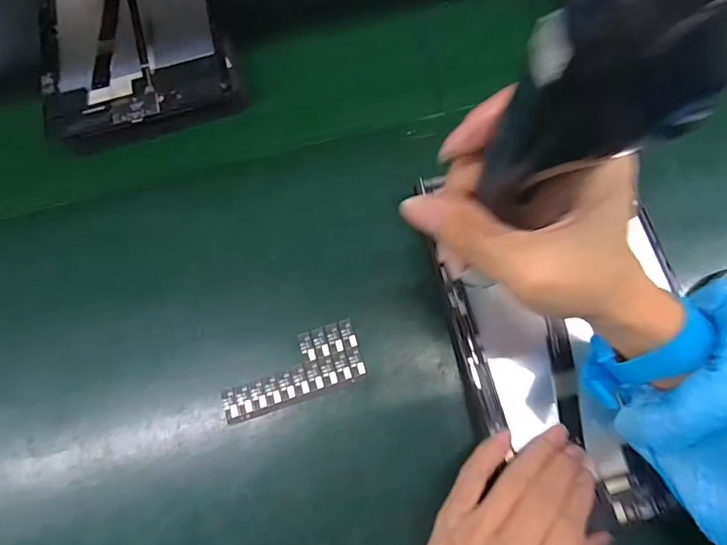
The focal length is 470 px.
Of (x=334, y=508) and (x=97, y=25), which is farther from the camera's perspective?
(x=97, y=25)

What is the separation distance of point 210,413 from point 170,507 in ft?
0.201

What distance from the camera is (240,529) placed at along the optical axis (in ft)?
1.033

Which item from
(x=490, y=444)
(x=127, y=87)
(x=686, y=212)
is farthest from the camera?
(x=127, y=87)

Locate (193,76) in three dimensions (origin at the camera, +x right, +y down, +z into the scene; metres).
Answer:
(-0.136, -0.158, 0.388)

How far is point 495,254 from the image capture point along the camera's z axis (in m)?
0.180

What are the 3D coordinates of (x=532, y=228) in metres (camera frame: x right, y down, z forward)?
(0.065, -0.017, 0.177)

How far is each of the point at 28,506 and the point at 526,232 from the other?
1.183 ft

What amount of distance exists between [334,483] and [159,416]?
130 millimetres

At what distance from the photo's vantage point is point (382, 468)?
32.2 cm

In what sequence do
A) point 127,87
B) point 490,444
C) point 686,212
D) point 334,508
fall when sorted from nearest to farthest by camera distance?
point 490,444 < point 334,508 < point 686,212 < point 127,87

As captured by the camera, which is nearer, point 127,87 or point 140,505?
point 140,505

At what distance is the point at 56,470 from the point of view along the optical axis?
33.5cm

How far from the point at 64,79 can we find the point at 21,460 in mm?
290

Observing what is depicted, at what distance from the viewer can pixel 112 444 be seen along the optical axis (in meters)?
0.338

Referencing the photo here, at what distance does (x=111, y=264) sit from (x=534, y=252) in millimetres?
327

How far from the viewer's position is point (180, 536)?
316 millimetres

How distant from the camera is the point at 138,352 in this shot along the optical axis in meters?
0.355

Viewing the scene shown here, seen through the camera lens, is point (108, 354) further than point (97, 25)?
No

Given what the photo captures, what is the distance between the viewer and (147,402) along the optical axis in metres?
0.344

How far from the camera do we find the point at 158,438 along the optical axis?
0.337 m

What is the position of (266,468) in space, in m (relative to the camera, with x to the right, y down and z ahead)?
(-0.063, 0.130, 0.322)

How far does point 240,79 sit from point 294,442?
288 mm
